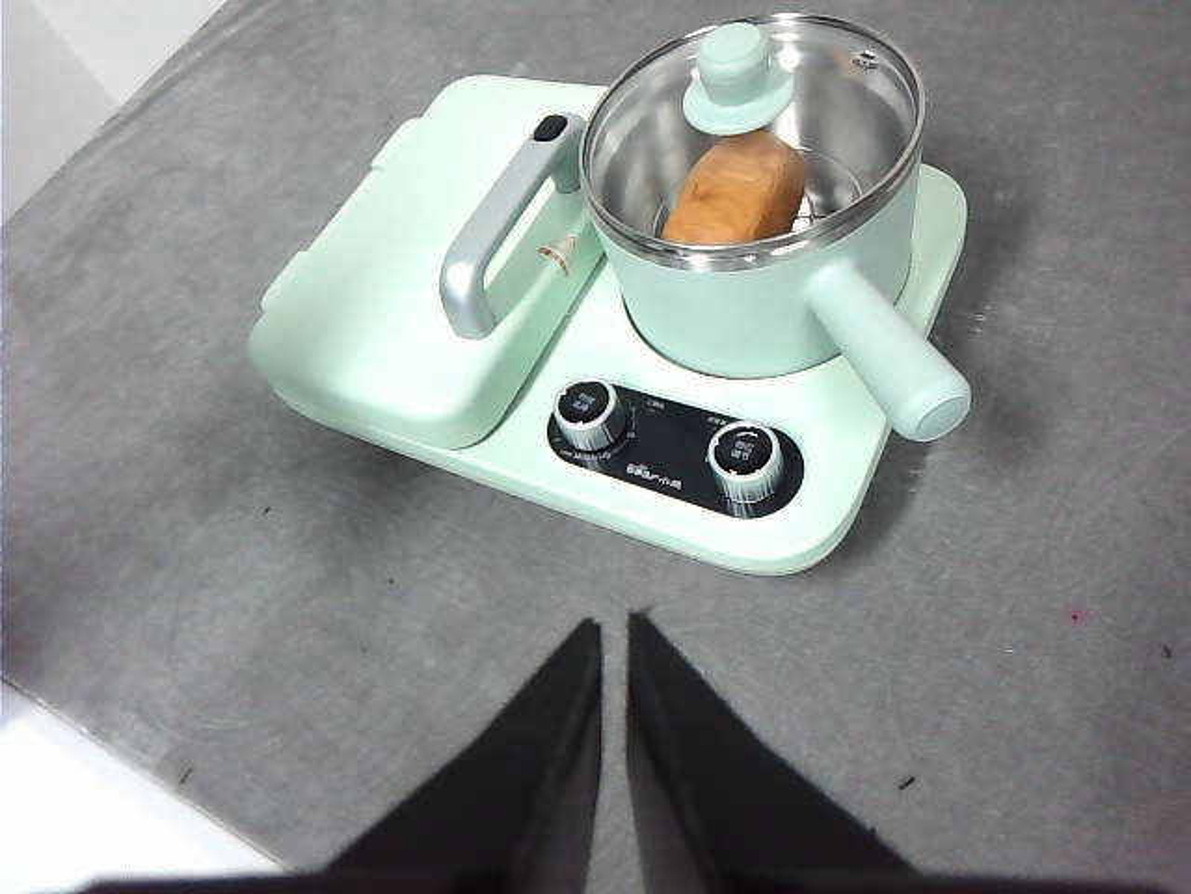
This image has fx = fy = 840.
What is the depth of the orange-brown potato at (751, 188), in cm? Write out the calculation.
Actual span ≈ 5.6 cm
Endpoints: (683, 188), (802, 188)
Span in the image = 802 - 683 = 119 px
Distance = focal length * actual span / span in the image = 840 * 5.6 / 119 = 39.5 cm
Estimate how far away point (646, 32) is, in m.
0.699
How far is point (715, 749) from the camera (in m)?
0.084
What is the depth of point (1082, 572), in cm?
38.6
